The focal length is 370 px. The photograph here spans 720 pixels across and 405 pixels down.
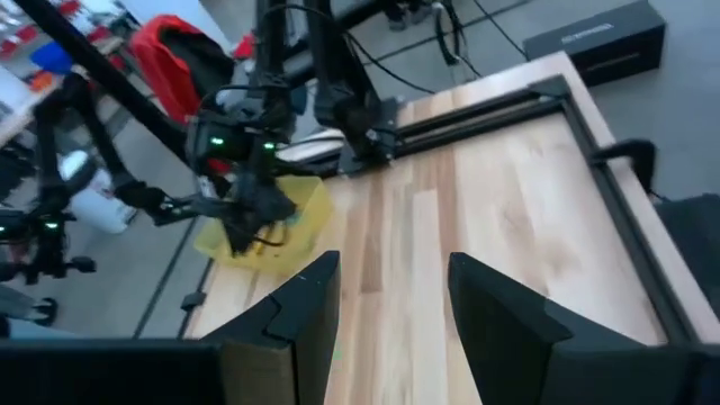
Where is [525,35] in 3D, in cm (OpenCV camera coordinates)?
(105.4, -106.5, 230.7)

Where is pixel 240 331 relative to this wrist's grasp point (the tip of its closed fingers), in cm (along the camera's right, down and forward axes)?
(-3.1, 0.3, -4.7)

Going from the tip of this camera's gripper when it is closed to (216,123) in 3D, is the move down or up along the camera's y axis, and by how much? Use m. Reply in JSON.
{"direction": "up", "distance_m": 0.133}

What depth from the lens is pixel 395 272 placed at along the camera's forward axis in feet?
1.852

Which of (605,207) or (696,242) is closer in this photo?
(605,207)

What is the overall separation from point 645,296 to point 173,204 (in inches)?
39.32

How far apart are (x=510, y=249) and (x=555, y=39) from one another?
69.25 inches

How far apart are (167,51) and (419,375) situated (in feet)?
5.558

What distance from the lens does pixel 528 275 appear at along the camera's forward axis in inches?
18.60

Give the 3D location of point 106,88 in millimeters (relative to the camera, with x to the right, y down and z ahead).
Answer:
(-462, -209, 661)

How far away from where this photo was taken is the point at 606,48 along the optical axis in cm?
164.8

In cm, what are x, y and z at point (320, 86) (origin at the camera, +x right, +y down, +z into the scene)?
(-7.1, -20.8, 64.9)

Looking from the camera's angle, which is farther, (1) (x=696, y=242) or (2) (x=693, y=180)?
(2) (x=693, y=180)

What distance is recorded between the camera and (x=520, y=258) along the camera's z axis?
49.1 centimetres

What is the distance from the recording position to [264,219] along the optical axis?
0.575m

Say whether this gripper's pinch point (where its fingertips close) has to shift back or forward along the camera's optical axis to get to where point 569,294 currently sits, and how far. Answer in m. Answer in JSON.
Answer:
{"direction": "forward", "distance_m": 0.326}

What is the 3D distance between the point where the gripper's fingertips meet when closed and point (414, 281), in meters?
0.448

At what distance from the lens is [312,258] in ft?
2.179

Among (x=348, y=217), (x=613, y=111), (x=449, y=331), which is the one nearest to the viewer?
(x=449, y=331)

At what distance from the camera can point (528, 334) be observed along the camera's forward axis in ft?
0.207

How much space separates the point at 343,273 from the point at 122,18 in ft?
16.453

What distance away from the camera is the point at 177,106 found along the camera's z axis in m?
1.655

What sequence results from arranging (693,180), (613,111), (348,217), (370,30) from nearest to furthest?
1. (348,217)
2. (693,180)
3. (613,111)
4. (370,30)

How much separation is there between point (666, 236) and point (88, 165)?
339.0 centimetres

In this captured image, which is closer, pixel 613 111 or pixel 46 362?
pixel 46 362

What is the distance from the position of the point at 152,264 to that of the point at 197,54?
1441 mm

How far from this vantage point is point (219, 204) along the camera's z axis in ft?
1.750
